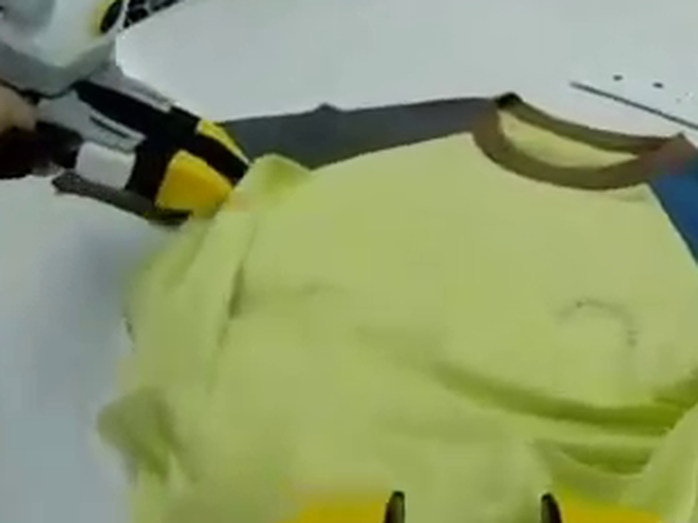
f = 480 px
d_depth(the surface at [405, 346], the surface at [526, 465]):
5.6 centimeters
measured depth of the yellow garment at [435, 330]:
19.1 centimeters
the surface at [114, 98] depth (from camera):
26.3 centimeters
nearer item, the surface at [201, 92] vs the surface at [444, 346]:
The surface at [444, 346]
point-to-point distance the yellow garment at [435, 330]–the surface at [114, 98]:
23.6 centimeters
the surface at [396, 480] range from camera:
14.7 centimeters
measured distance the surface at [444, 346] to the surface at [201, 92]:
46.7 centimeters
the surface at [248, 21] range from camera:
76.6 centimeters
